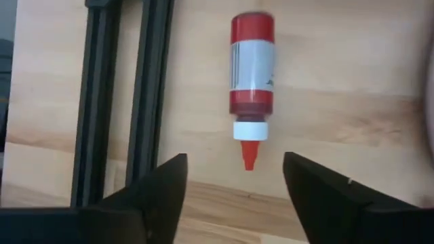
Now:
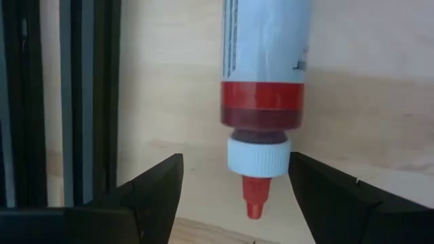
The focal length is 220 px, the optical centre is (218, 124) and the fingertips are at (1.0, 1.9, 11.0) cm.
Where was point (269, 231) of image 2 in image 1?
[259, 186]
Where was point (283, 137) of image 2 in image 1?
[263, 119]
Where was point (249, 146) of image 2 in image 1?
[245, 123]
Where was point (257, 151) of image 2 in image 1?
[250, 125]
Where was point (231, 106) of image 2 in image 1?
[235, 102]
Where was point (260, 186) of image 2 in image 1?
[252, 146]
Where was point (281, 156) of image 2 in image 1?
[263, 128]
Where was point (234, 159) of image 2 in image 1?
[237, 132]
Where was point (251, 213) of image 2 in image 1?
[247, 167]
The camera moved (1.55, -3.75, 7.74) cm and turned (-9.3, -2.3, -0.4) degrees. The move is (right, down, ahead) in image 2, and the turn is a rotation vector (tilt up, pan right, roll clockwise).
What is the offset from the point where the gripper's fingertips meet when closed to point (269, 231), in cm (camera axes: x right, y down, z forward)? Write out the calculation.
Same point in image 1: (259, 186)
Lens distortion: small
With the camera's turn undone = (259, 186) rotated by (9.3, 2.3, 0.4) degrees = (266, 149)
Disparity in y = 149 − 231 = -82 px
Pixels from centre = 149 − 124 = 25 px
Depth = (focal length × move down − pixels from centre × move ahead) ÷ disparity = (220 × (-3.75) − 25 × 7.74) ÷ (-82) = (-825 − 193.5) ÷ (-82) = -1018.5 ÷ (-82) = 12.4 cm
Right of the camera = (x − centre x) × depth ÷ focal length = (269 − 218) × 12.4 ÷ 220 = 2.9 cm
Down from the camera = (y − centre y) × depth ÷ focal length = (231 − 124) × 12.4 ÷ 220 = 6.0 cm
From the fingertips = (right, down, depth) − fingertips = (2.9, 6.0, 12.4) − (1.0, 1.9, 11.0) = (1.9, 4.1, 1.4) cm
Between the fingers? no
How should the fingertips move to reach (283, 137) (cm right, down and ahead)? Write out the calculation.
Same point in image 1: (263, 119)
Lens distortion: small
With the camera's turn undone = (263, 119) rotated by (9.3, 2.3, 0.4) degrees = (273, 83)
Disparity in y = 83 − 137 = -54 px
Pixels from centre = 83 − 124 = -41 px
Depth = (focal length × move down − pixels from centre × move ahead) ÷ disparity = (220 × (-3.75) − (-41) × 7.74) ÷ (-54) = (-825 − (-317.34)) ÷ (-54) = -507.66 ÷ (-54) = 9.4 cm
Right of the camera = (x − centre x) × depth ÷ focal length = (283 − 218) × 9.4 ÷ 220 = 2.8 cm
Down from the camera = (y − centre y) × depth ÷ focal length = (137 − 124) × 9.4 ÷ 220 = 0.6 cm
From the fingertips = (right, down, depth) − fingertips = (2.8, 0.6, 9.4) − (1.0, 1.9, 11.0) = (1.8, -1.3, -1.6) cm
Between the fingers? maybe
